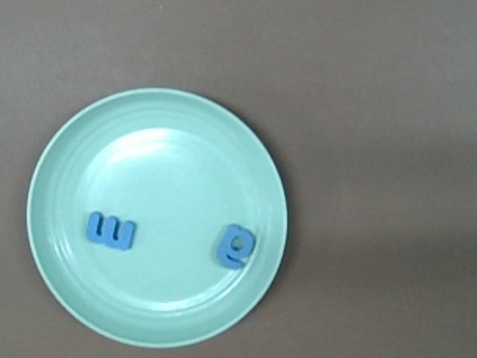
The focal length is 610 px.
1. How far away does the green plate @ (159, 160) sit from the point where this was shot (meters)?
~0.478 m.
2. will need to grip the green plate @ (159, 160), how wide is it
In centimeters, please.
~19.8 cm.
